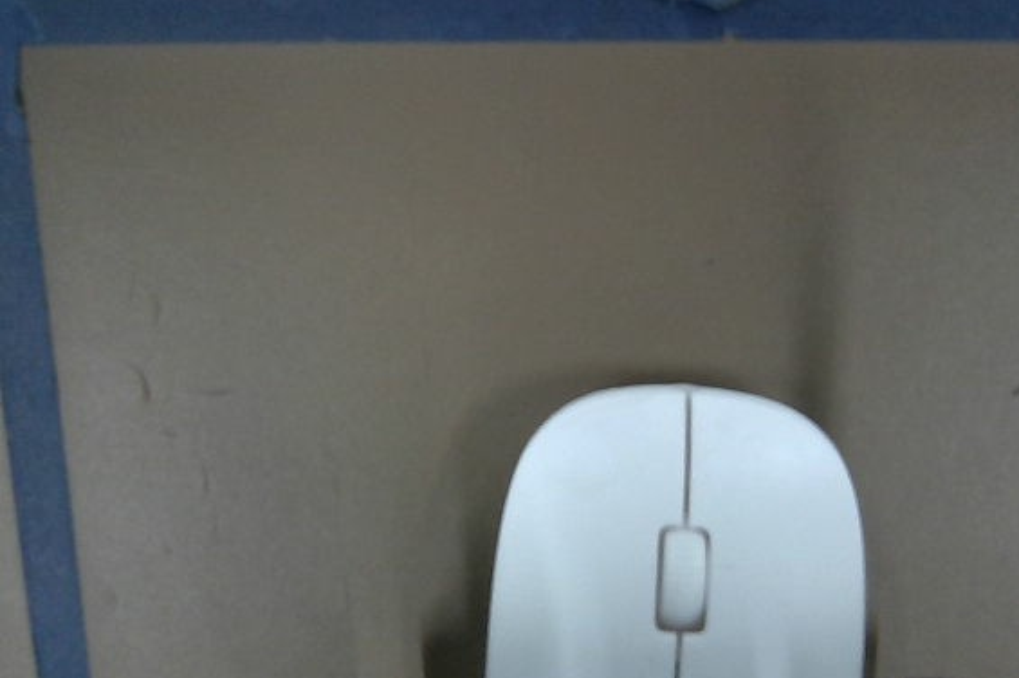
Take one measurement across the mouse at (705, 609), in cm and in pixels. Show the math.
Actual size ≈ 5.8 cm
Edge pixels: (491, 609), (864, 609)
Size in the image = 864 − 491 = 373 px
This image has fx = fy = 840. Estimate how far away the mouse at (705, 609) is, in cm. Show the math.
Distance = focal length × actual size ÷ size in the image = 840 × 5.8 ÷ 373 = 13.1 cm
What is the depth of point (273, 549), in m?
0.15
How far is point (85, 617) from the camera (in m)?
0.15
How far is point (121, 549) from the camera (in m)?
0.15
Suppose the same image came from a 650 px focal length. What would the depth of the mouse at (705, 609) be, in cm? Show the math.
Distance = focal length × actual size ÷ size in the image = 650 × 5.8 ÷ 373 = 10.1 cm
